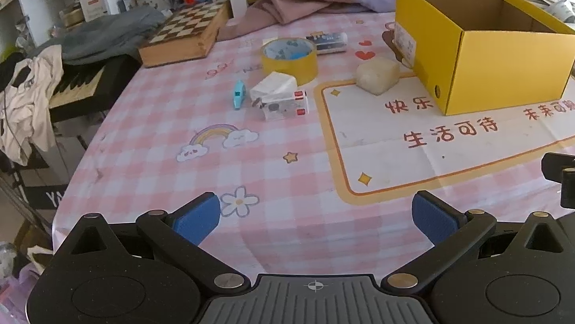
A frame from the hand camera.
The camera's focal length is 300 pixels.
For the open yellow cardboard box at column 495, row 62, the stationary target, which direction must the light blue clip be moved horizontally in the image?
right

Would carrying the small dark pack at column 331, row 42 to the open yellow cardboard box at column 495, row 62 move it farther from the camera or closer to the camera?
closer

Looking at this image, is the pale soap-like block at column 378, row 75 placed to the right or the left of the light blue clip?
right

